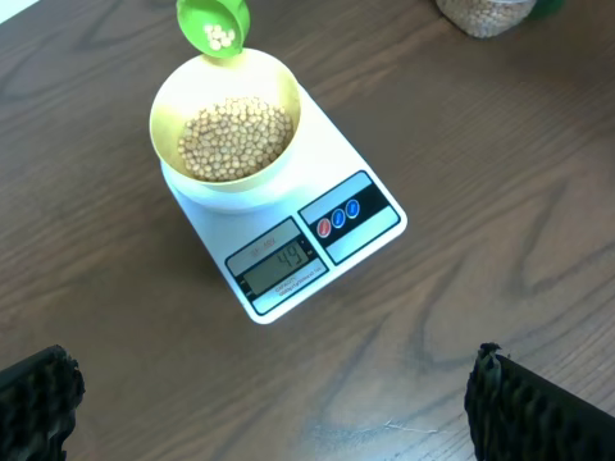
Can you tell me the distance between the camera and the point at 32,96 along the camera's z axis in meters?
0.428

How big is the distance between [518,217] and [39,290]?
422 mm

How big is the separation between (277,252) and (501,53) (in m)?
0.293

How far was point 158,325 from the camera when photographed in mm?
342

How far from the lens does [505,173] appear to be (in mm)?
372

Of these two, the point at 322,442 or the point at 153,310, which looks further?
the point at 153,310

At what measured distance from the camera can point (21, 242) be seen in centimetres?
37.3

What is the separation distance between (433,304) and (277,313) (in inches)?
4.89

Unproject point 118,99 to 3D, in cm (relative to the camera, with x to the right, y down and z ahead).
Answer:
(-19.8, -13.7, 42.0)

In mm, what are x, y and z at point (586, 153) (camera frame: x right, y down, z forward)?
(240, -67, 374)

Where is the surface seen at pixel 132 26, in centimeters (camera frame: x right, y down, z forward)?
(-19.7, -23.0, 45.2)

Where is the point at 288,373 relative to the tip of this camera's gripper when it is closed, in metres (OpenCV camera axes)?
(-0.007, 0.078, 0.230)

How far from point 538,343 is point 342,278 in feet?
0.506

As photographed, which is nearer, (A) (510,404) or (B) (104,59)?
(A) (510,404)

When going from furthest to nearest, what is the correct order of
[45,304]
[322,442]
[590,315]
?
[45,304]
[590,315]
[322,442]

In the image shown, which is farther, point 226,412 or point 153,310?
point 153,310

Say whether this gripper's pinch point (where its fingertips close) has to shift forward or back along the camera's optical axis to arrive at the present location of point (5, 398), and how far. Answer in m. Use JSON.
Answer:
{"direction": "back", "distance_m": 0.027}

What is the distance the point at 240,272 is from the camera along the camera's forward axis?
0.333 m

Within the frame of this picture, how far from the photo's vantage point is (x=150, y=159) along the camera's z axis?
15.53 inches

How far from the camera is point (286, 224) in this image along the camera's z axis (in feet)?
1.126

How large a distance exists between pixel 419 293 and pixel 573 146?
19.1cm

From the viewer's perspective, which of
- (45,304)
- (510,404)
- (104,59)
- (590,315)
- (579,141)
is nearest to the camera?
(510,404)

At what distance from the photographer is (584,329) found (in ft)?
1.072

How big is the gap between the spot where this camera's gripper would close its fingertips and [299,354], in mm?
243

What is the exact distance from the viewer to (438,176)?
37.4 cm

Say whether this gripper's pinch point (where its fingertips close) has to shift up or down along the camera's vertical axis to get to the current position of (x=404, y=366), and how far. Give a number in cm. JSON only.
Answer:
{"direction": "down", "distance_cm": 7.1}

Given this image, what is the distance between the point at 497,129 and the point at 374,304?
0.195 m
